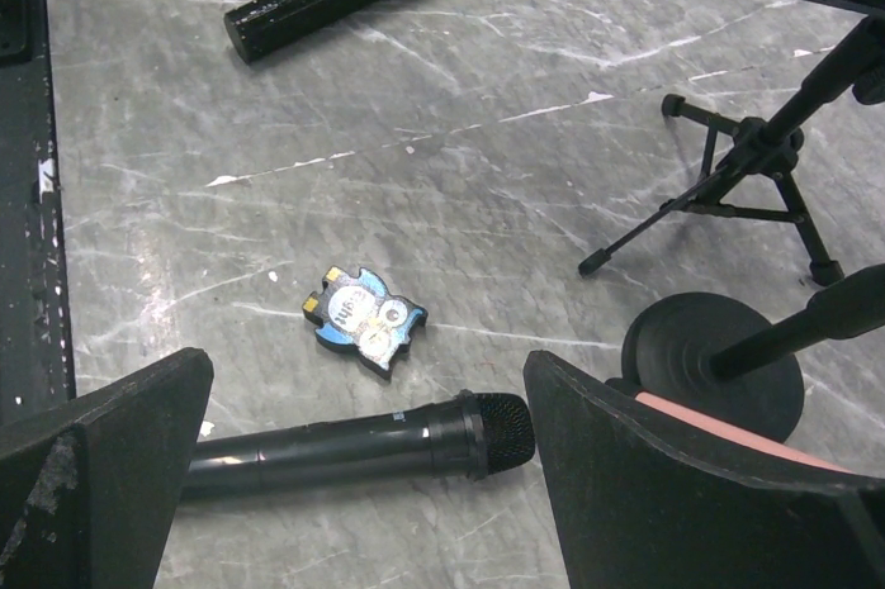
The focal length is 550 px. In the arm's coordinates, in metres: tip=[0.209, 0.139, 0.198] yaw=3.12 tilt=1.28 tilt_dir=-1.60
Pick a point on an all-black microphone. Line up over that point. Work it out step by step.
All-black microphone: pixel (465, 436)
Going straight down, the gripper lands at: (365, 449)
Gap right in the picture ≈ 0.054 m
Gap up in the picture ≈ 0.007 m
Picture right, in the arm's axes = (cos(yaw), sin(yaw)) = (cos(3.12), sin(3.12)) = (-1.000, 0.022)
Picture up, in the arm's axes = (-sin(yaw), cos(yaw)) = (-0.022, -1.000)
Move = gap right · picture right + gap up · picture up = 0.054 · (-1.000, 0.022) + 0.007 · (-0.022, -1.000) = (-0.054, -0.006) m
New position = tip + move = (0.209, 0.139) + (-0.054, -0.006) = (0.155, 0.133) m
Length of the move = √((-0.054)² + (-0.006)²) = 0.054 m
Lined up already (within 0.02 m)? 0.054 ≥ 0.02, so no
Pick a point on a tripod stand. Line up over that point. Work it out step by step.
Tripod stand: pixel (861, 66)
Going straight down, the gripper lands at: (365, 449)
Gap right in the picture ≈ 0.232 m
Gap up in the picture ≈ 0.161 m
Picture right, in the arm's axes = (cos(yaw), sin(yaw)) = (cos(3.12), sin(3.12)) = (-1.000, 0.022)
Picture up, in the arm's axes = (-sin(yaw), cos(yaw)) = (-0.022, -1.000)
Move = gap right · picture right + gap up · picture up = 0.232 · (-1.000, 0.022) + 0.161 · (-0.022, -1.000) = (-0.236, -0.156) m
New position = tip + move = (0.209, 0.139) + (-0.236, -0.156) = (-0.027, -0.017) m
Length of the move = √((-0.236)² + (-0.156)²) = 0.283 m
Lined up already (within 0.02 m)? 0.283 ≥ 0.02, so no
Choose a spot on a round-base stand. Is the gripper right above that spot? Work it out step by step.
Round-base stand: pixel (692, 323)
Going straight down, the gripper lands at: (365, 449)
Gap right in the picture ≈ 0.209 m
Gap up in the picture ≈ 0.083 m
Picture right, in the arm's axes = (cos(yaw), sin(yaw)) = (cos(3.12), sin(3.12)) = (-1.000, 0.022)
Picture up, in the arm's axes = (-sin(yaw), cos(yaw)) = (-0.022, -1.000)
Move = gap right · picture right + gap up · picture up = 0.209 · (-1.000, 0.022) + 0.083 · (-0.022, -1.000) = (-0.211, -0.078) m
New position = tip + move = (0.209, 0.139) + (-0.211, -0.078) = (-0.002, 0.061) m
Length of the move = √((-0.211)² + (-0.078)²) = 0.225 m
Lined up (within 0.02 m)? 0.225 ≥ 0.02, so no
